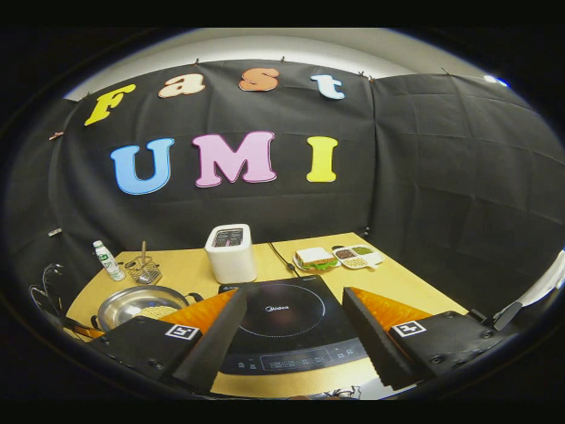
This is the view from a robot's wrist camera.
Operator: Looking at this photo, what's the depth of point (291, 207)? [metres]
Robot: Roughly 0.943 meters.
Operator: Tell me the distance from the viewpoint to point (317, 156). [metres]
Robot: Roughly 0.901 meters.
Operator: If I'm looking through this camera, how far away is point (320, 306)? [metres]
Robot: It's roughly 0.337 meters from the lens.
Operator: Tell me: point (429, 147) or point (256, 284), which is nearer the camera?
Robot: Looks like point (256, 284).
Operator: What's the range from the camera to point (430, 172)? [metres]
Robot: Close to 0.697 meters.
